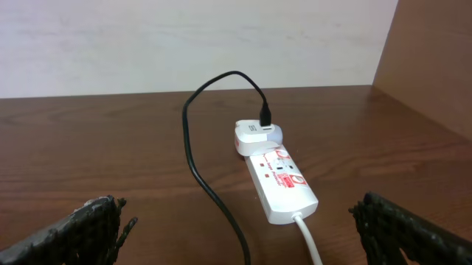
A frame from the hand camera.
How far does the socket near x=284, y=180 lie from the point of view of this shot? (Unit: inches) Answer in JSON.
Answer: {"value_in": 12.3}
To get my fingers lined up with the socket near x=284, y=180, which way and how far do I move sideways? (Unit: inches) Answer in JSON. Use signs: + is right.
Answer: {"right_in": 2.5}
